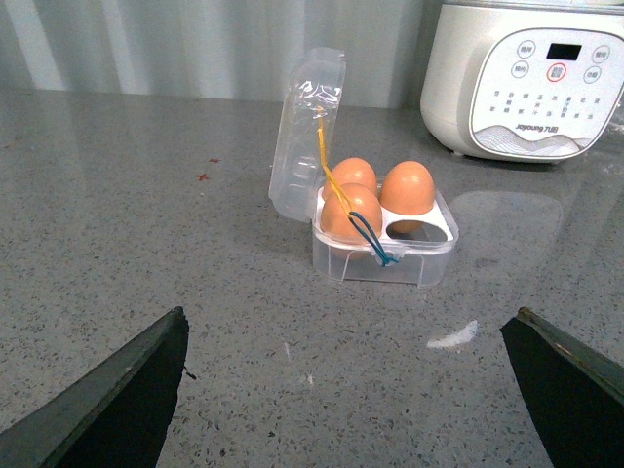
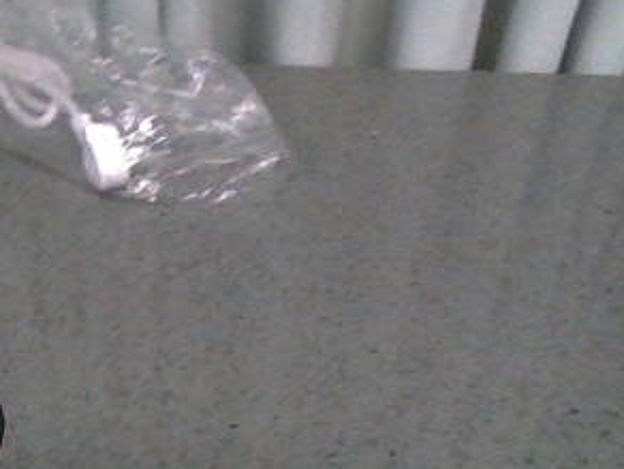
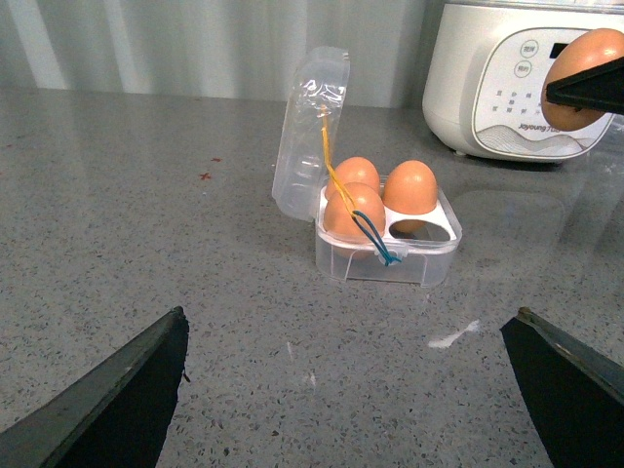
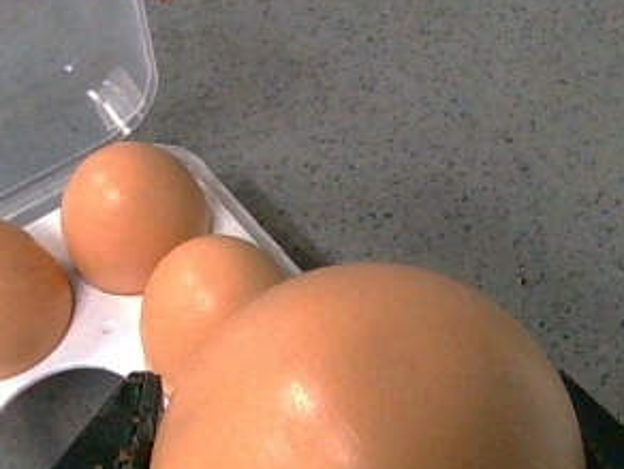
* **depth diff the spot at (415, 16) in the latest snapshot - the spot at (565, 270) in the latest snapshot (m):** 0.096
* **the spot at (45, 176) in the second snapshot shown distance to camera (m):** 0.462
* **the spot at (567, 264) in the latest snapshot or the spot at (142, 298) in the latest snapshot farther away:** spot at (567, 264) in the latest snapshot
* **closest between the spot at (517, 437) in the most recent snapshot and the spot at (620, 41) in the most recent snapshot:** spot at (517, 437) in the most recent snapshot
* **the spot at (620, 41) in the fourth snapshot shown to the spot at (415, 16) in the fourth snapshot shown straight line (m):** 0.083
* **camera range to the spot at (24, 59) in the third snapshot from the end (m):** 0.496
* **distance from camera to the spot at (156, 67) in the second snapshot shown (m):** 0.475
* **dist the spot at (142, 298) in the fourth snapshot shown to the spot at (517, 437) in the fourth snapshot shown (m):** 0.153
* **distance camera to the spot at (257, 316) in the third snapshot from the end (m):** 0.391
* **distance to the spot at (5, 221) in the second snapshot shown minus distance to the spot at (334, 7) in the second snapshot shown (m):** -0.153
